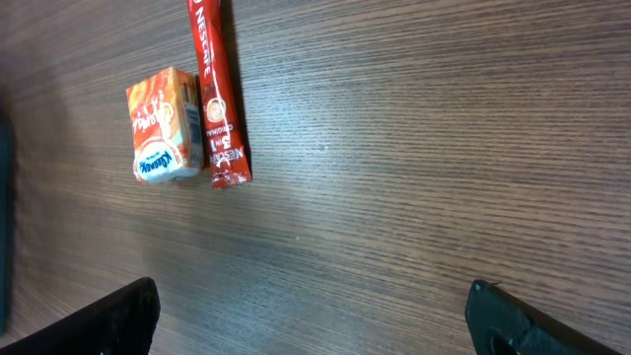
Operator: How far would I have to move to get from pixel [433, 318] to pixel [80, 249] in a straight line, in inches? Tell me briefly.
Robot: As the crow flies, pixel [433, 318] to pixel [80, 249] is 14.0in.
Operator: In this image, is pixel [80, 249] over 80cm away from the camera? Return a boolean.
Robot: false
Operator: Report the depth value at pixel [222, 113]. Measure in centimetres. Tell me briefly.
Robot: Pixel [222, 113] has a depth from the camera of 21.7cm.
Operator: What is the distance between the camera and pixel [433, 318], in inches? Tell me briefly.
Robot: In camera coordinates, pixel [433, 318] has a depth of 6.6in.
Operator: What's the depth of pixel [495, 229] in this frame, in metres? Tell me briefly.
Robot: The depth of pixel [495, 229] is 0.151m.
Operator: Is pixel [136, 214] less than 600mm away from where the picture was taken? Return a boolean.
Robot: true
